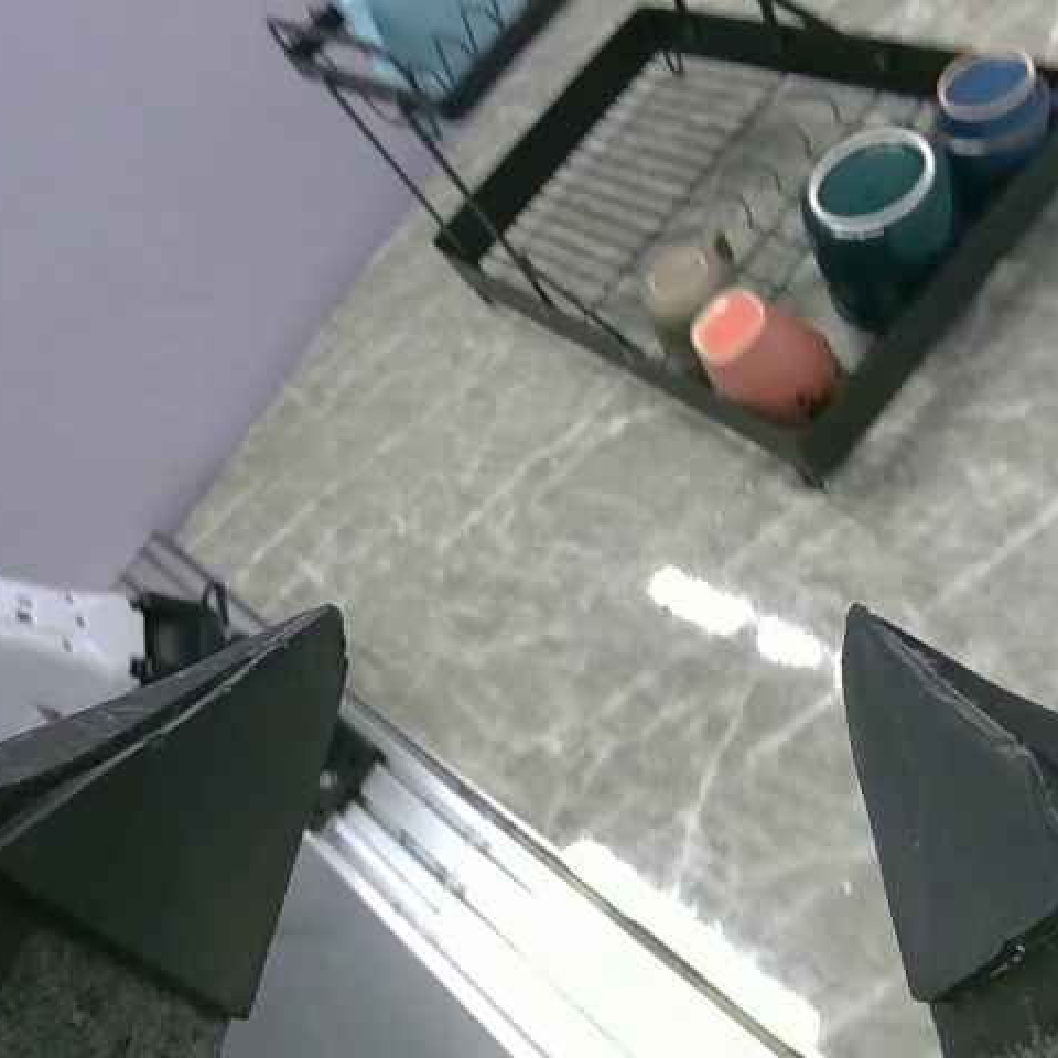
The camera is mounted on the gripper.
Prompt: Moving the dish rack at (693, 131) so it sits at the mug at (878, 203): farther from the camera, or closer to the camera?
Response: closer

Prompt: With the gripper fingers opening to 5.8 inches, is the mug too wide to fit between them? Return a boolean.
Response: false

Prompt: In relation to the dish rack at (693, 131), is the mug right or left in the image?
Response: right

